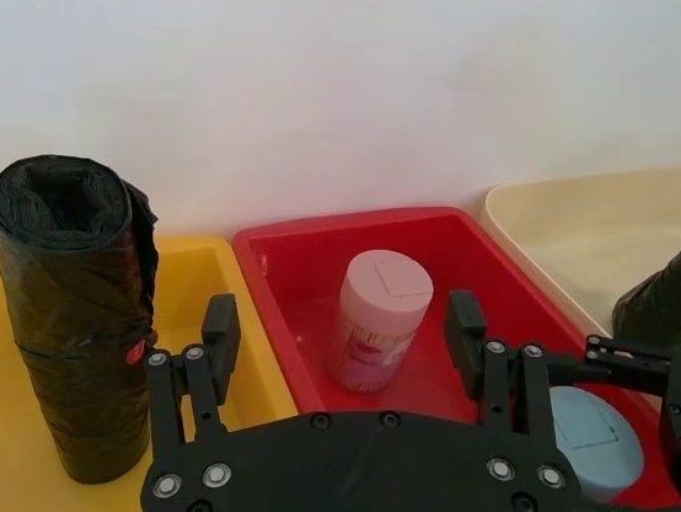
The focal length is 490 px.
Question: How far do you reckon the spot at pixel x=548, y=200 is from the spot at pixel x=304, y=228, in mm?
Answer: 258

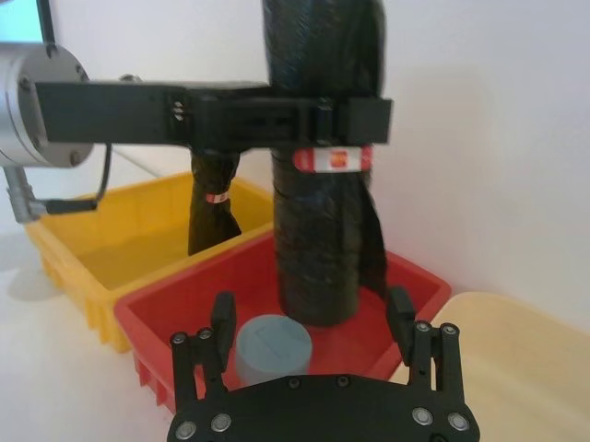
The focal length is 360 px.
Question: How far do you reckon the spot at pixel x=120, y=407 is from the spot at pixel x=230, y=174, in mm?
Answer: 227

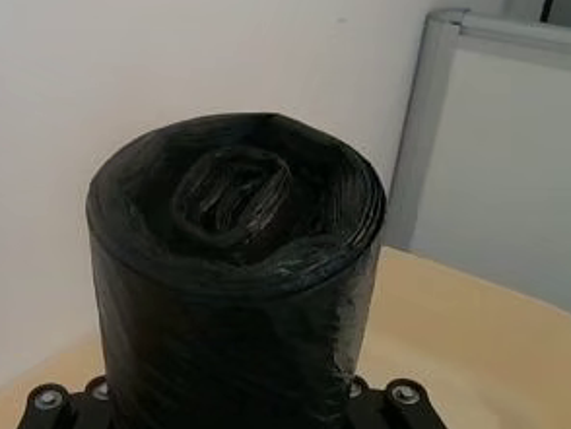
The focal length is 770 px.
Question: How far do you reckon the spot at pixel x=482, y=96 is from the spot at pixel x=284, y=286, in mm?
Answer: 739

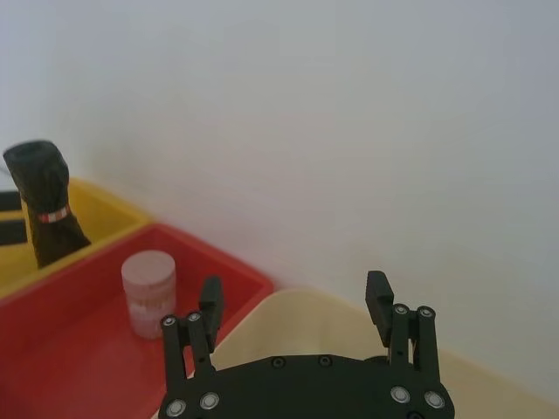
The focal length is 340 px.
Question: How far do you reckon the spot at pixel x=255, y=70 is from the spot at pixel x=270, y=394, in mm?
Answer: 258

